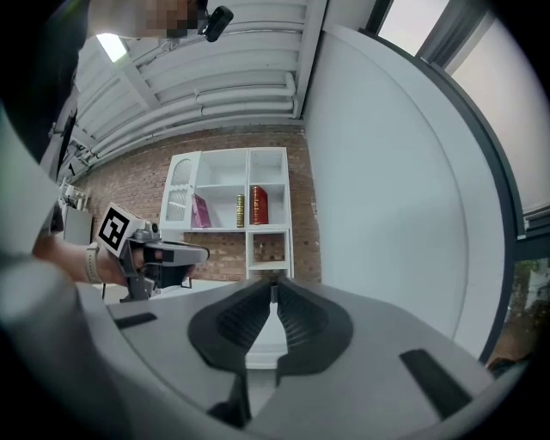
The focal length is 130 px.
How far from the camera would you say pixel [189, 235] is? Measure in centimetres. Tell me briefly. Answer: Pixel [189, 235] sits about 111.6 cm away.
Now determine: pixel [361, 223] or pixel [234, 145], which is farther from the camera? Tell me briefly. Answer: I think pixel [234, 145].
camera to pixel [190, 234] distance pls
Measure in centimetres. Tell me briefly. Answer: 111.8 cm, roughly.
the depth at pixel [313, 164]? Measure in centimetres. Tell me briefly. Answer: It's roughly 125.0 cm from the lens.
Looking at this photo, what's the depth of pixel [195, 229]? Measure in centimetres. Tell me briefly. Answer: Its depth is about 84.7 cm.
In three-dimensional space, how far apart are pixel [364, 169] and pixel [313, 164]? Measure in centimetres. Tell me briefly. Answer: Just about 76.4 cm.
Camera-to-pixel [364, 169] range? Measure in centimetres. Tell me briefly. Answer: 54.8 cm from the camera.
